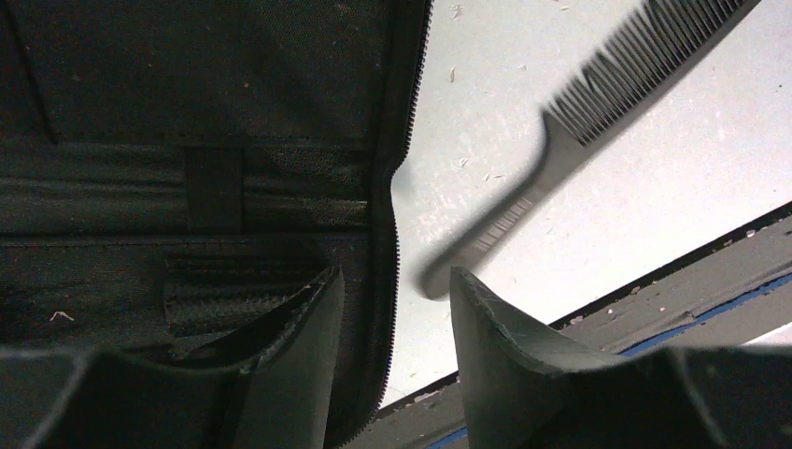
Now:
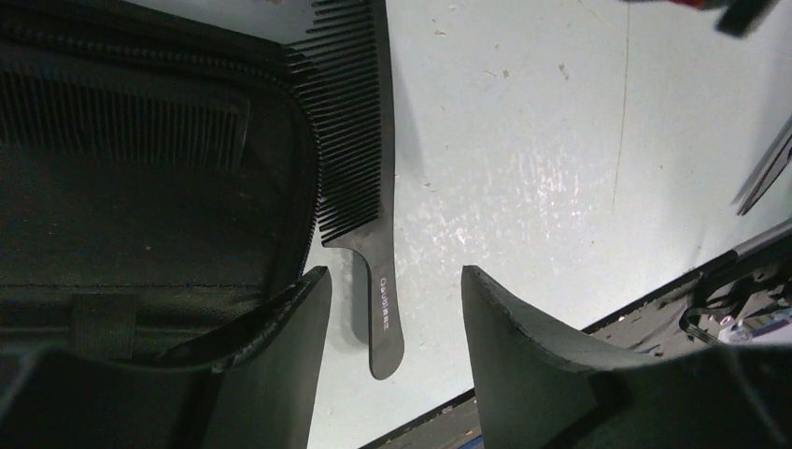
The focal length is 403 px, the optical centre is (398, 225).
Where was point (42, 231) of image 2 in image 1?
[142, 64]
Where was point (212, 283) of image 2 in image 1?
[316, 135]
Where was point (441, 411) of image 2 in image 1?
[571, 320]
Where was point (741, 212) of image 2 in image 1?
out of view
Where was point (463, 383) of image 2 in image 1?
[598, 286]
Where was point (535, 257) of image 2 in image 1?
[698, 109]
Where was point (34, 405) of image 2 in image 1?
on the gripper
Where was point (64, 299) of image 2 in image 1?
[173, 152]
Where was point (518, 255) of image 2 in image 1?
[675, 106]
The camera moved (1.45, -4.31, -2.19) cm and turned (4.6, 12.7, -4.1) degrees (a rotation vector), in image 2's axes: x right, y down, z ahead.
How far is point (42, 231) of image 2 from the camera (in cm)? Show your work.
In image 1: (142, 64)
Lens distortion: small
Corrected for the turn = (142, 64) rotated by (-4.6, -12.7, 4.1) degrees = (20, 51)
Disparity in y = 51 − 231 = -180 px
Pixels from centre = 51 − 225 = -174 px
Depth = (focal length × move down − pixels from centre × move ahead) / disparity = (403 × (-4.31) − (-174) × (-2.19)) / (-180) = (-1736.93 − 381.06) / (-180) = -2117.99 / (-180) = 11.8 cm
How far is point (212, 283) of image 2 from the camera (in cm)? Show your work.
In image 1: (316, 135)
Lens distortion: small
Corrected for the turn = (316, 135) rotated by (-4.6, -12.7, 4.1) degrees = (225, 154)
Disparity in y = 154 − 283 = -129 px
Pixels from centre = 154 − 225 = -71 px
Depth = (focal length × move down − pixels from centre × move ahead) / disparity = (403 × (-4.31) − (-71) × (-2.19)) / (-129) = (-1736.93 − 155.49) / (-129) = -1892.42 / (-129) = 14.7 cm
